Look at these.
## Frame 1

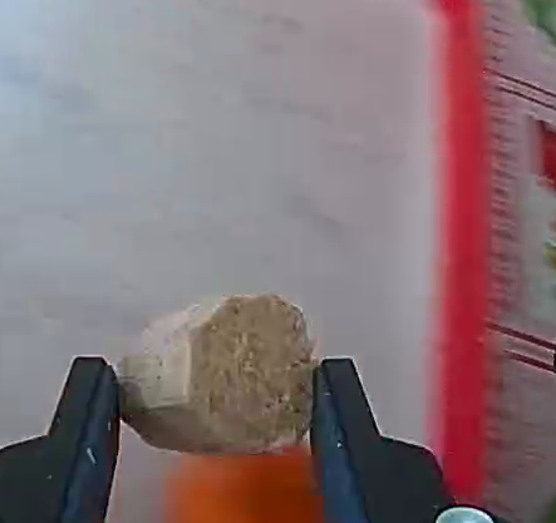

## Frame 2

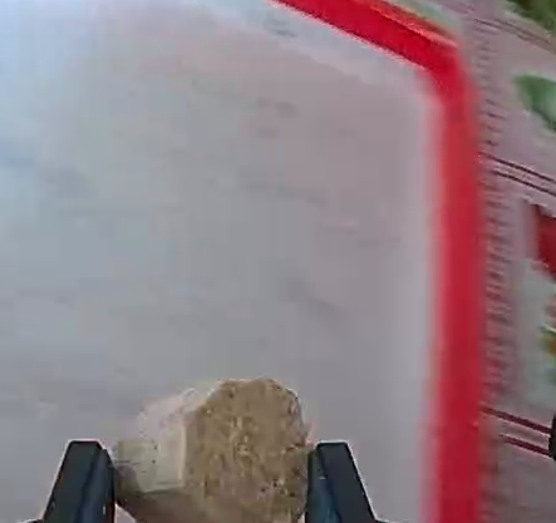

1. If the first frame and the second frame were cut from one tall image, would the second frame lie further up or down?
Up
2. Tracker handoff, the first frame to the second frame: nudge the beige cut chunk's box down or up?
Down
